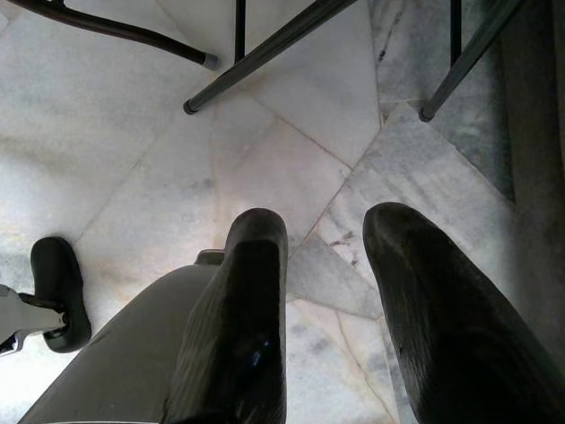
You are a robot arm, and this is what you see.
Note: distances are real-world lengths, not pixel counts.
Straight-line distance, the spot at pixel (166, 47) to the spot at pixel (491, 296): 60.3 centimeters.
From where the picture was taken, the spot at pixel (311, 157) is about 63.9 centimeters away.
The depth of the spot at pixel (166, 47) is 55.5 centimeters.
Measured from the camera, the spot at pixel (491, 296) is 6.2 centimeters away.
